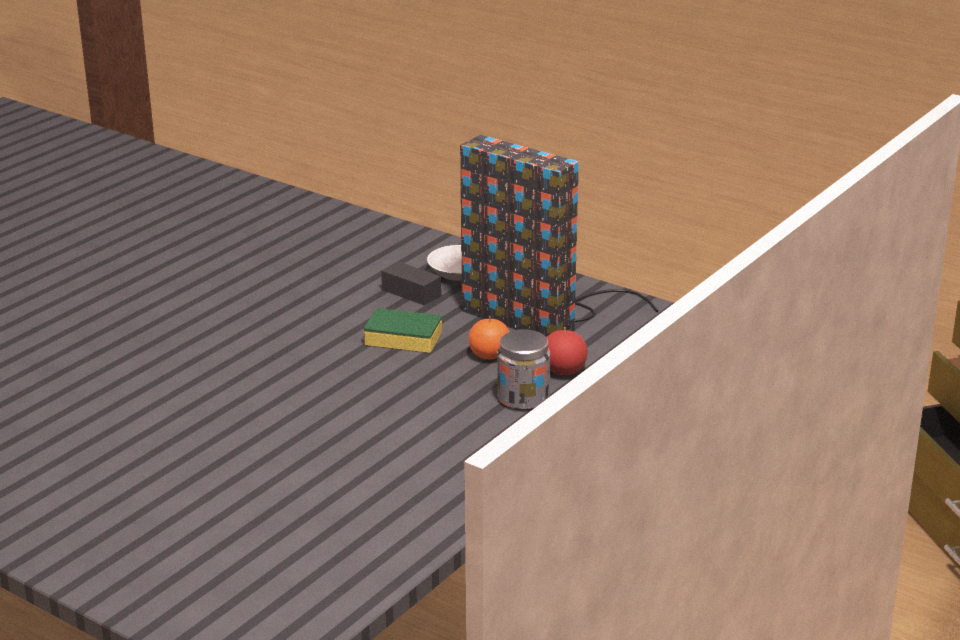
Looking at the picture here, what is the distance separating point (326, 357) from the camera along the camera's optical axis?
101.86 inches

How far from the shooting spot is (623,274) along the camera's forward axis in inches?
174.07

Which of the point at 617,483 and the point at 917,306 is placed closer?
the point at 617,483

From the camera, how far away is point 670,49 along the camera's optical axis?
602.7 cm

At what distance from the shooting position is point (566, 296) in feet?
8.554

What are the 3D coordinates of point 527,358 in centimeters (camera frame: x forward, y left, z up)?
(240.1, -6.9, -5.6)

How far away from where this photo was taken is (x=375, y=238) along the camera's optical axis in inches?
116.85

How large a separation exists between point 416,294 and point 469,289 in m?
0.101

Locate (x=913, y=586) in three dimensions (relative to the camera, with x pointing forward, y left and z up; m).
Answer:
(3.224, -0.840, -0.516)

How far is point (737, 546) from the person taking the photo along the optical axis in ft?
6.790

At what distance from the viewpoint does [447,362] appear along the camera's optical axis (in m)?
2.572

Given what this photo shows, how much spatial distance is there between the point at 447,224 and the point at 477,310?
202.4 cm

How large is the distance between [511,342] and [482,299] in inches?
10.69

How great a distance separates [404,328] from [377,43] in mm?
3653

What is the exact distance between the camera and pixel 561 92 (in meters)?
5.640

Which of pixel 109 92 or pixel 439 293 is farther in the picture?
pixel 109 92

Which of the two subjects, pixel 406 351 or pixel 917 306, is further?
pixel 406 351
